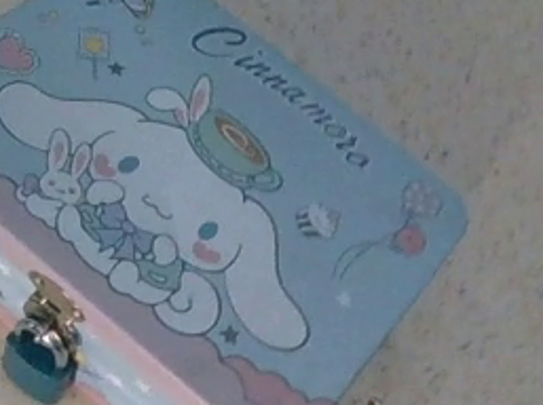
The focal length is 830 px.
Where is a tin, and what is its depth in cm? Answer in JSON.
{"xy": [172, 178], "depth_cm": 27.7}
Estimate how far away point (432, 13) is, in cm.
48.7
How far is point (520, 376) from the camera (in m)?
0.376
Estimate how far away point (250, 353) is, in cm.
25.4
